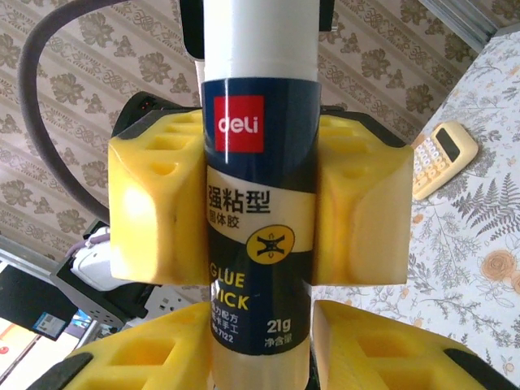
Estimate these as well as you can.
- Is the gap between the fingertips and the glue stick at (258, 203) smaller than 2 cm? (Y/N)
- N
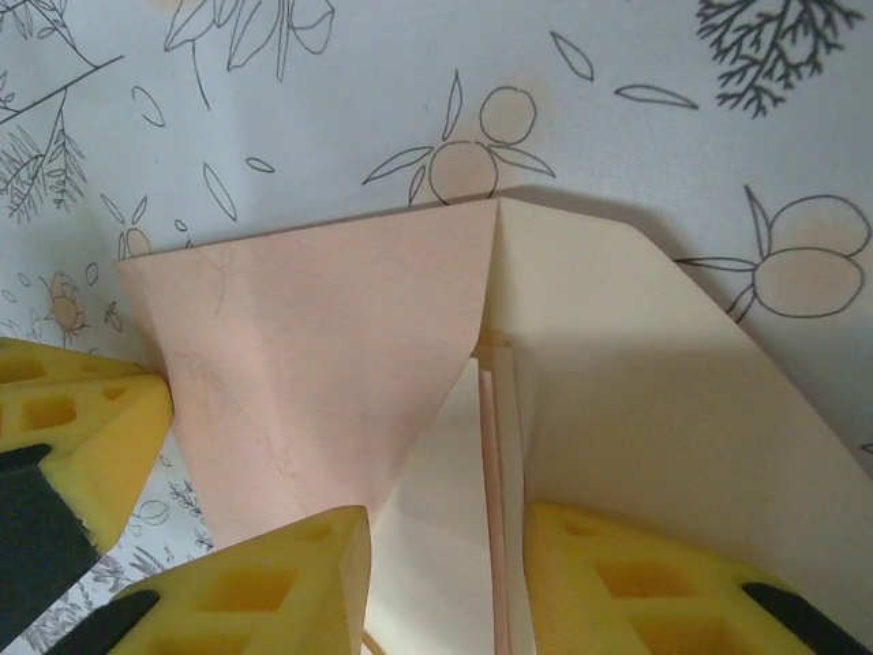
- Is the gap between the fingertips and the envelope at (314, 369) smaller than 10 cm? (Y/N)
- Y
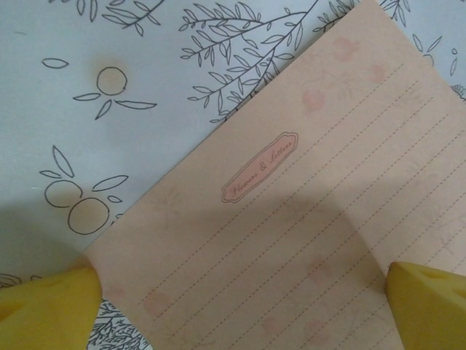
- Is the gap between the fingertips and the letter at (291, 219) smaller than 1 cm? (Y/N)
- N
